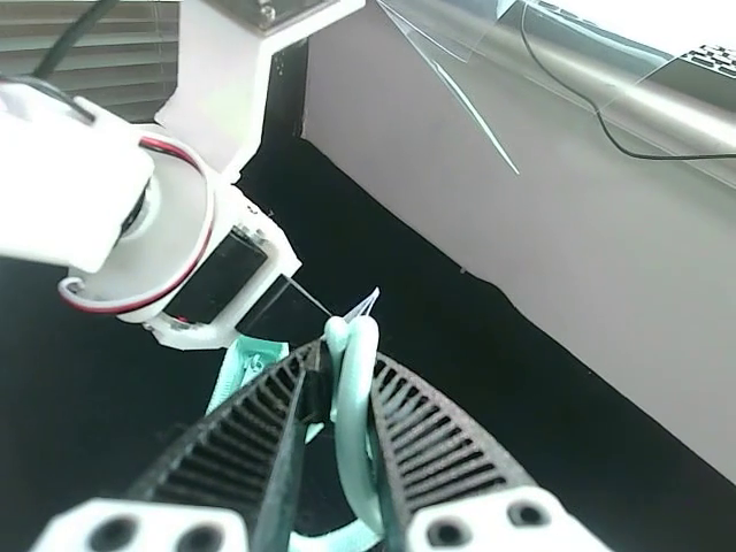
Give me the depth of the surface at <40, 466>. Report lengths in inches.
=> 15.9 inches
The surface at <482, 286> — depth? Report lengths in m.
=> 0.659 meters
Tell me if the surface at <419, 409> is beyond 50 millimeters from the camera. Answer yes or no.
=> Yes
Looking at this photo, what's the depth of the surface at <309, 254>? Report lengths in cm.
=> 65.0 centimeters
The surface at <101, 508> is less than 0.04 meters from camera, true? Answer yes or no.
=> No
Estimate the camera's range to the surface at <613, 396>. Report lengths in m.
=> 0.562 meters
